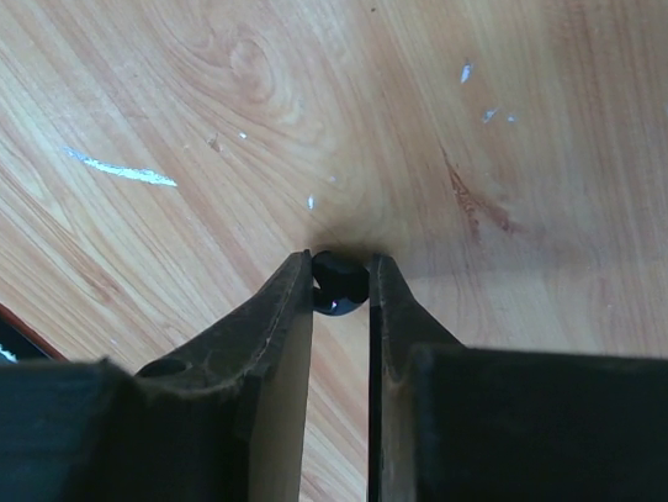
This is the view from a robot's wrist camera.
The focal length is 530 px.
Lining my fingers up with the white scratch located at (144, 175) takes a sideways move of 5.4 centimetres to the left.
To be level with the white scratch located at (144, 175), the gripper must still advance 1.9 centimetres.
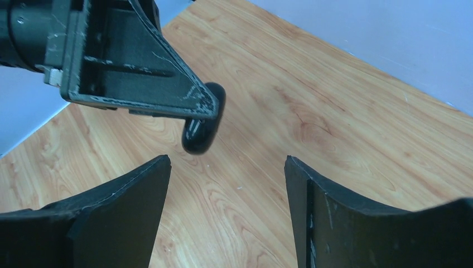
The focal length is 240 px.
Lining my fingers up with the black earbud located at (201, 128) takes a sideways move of 1.6 centimetres to the left.
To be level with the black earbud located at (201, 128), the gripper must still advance 2.0 centimetres.
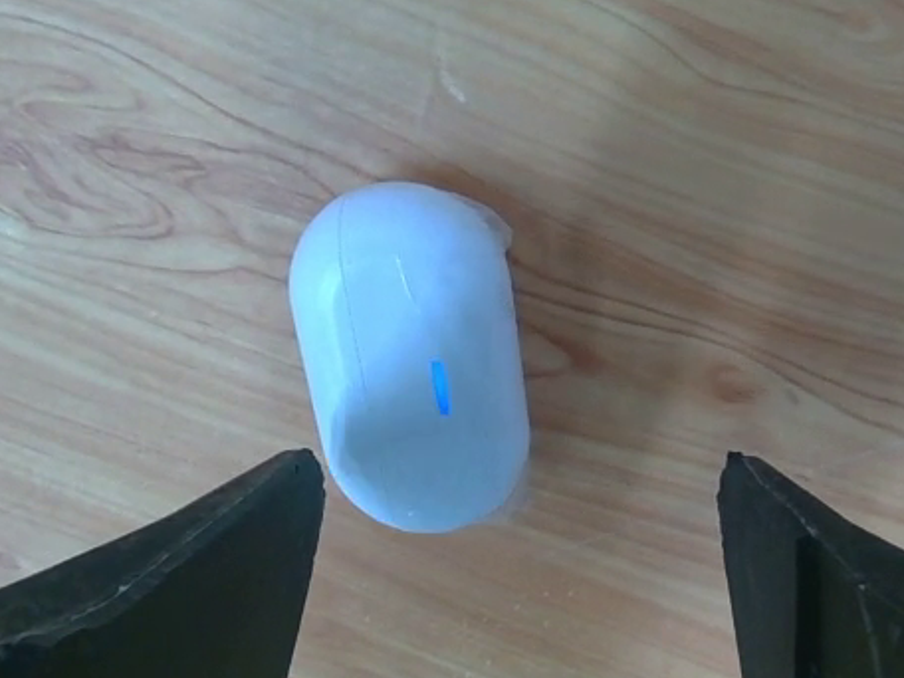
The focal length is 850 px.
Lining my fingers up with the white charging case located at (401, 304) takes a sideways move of 1.8 centimetres to the left.
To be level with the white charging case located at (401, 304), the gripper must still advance 2.0 centimetres.
